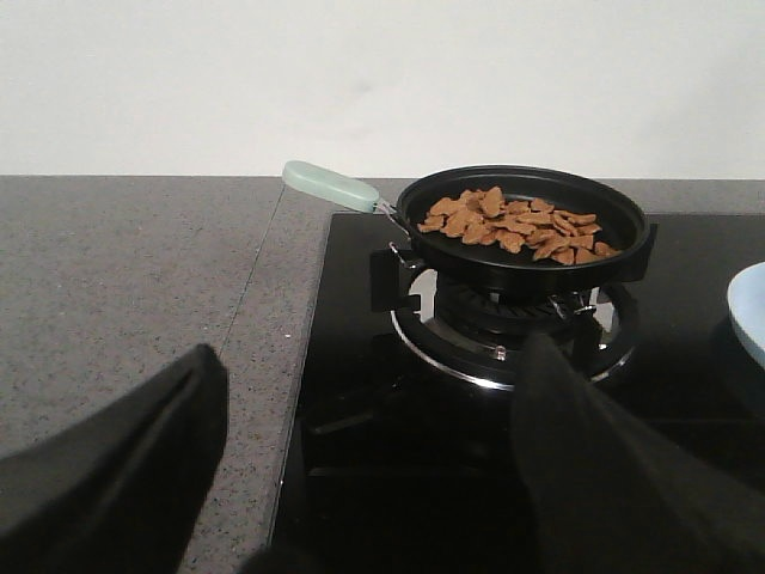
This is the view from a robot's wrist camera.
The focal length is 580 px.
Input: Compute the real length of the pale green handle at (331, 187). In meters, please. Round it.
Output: 0.06 meters
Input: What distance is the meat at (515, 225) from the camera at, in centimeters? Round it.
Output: 41 centimeters
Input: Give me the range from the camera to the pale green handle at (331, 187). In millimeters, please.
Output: 373 millimeters
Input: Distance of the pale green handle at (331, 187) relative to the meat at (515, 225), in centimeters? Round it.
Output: 13 centimeters
